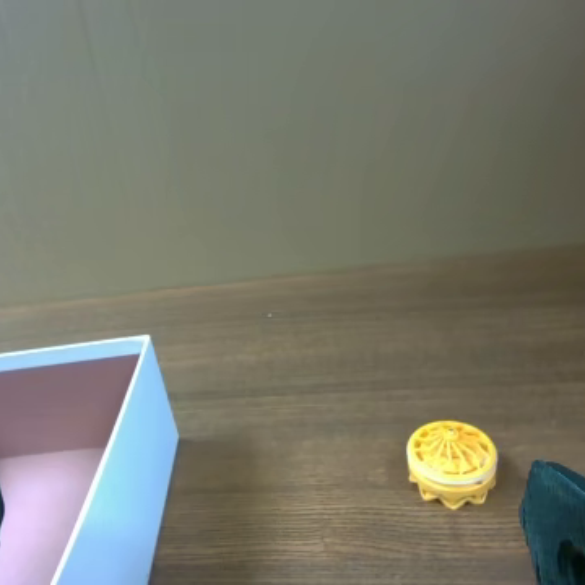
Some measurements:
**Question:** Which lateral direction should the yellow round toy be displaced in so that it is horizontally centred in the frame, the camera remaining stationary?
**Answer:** left

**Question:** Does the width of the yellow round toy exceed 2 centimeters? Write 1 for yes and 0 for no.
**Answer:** 1

